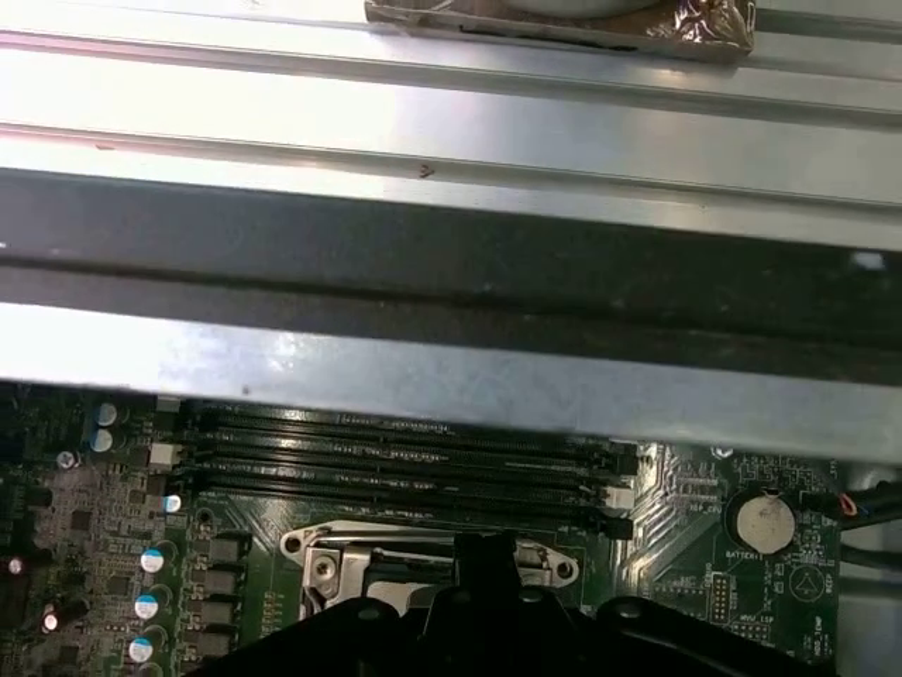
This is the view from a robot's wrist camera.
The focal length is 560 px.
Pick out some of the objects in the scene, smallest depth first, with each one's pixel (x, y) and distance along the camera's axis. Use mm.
1. green computer motherboard: [140, 535]; 192 mm
2. black memory slot: [360, 504]; 192 mm
3. black memory slot: [410, 488]; 193 mm
4. black memory slot: [488, 467]; 194 mm
5. black memory slot: [526, 450]; 194 mm
6. black cable: [885, 515]; 204 mm
7. black cable: [885, 494]; 205 mm
8. black cable: [875, 560]; 208 mm

